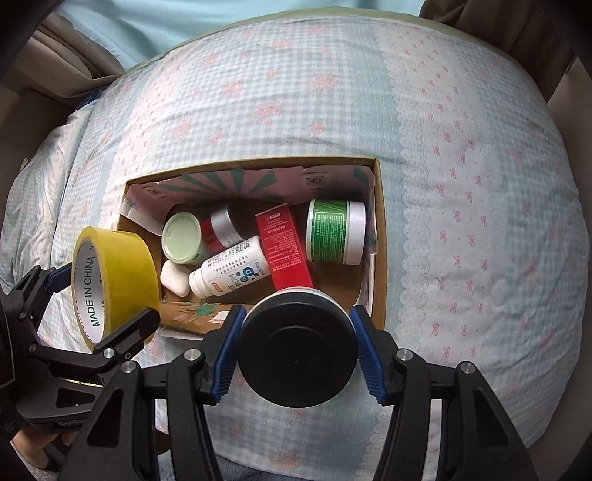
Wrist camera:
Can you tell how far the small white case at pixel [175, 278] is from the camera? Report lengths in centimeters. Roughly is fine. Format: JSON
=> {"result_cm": 29}
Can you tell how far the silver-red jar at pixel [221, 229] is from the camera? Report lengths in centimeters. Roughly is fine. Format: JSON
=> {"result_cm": 26}
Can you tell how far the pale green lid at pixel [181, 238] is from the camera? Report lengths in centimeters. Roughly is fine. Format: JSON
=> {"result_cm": 27}
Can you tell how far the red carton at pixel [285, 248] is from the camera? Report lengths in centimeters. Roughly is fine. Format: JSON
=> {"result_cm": 25}
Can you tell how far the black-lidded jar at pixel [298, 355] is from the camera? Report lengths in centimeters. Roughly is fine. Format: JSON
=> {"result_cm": 8}
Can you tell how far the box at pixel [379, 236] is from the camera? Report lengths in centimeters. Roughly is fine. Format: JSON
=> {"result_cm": 18}
